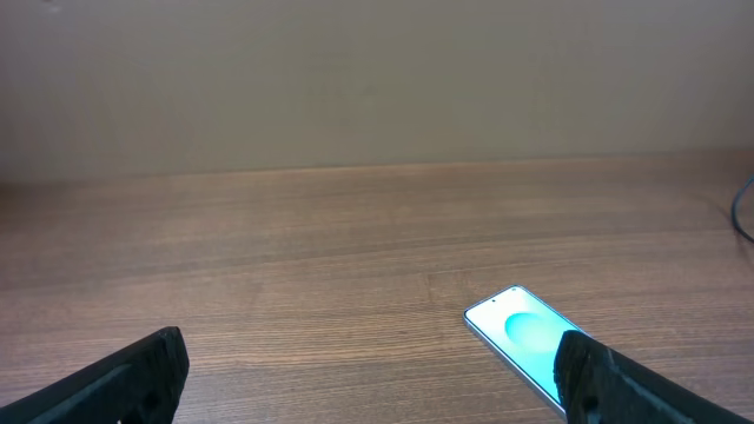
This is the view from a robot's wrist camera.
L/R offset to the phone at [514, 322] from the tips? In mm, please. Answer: 113 mm to the right, approximately.
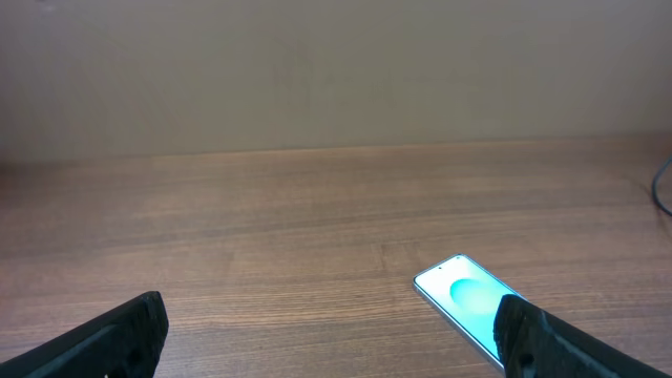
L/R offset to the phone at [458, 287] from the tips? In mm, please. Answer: 113 mm to the right, approximately.
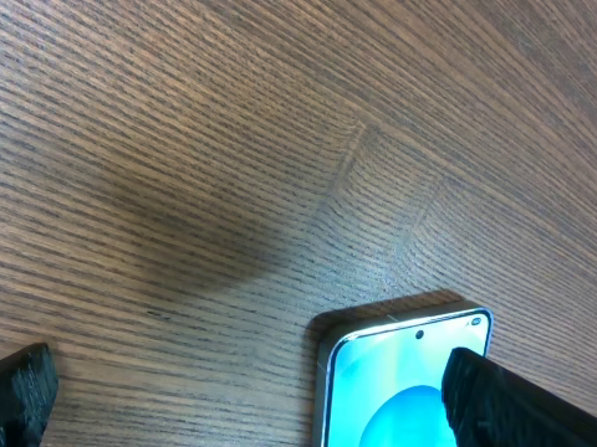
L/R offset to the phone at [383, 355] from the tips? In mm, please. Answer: 42 mm to the right, approximately.
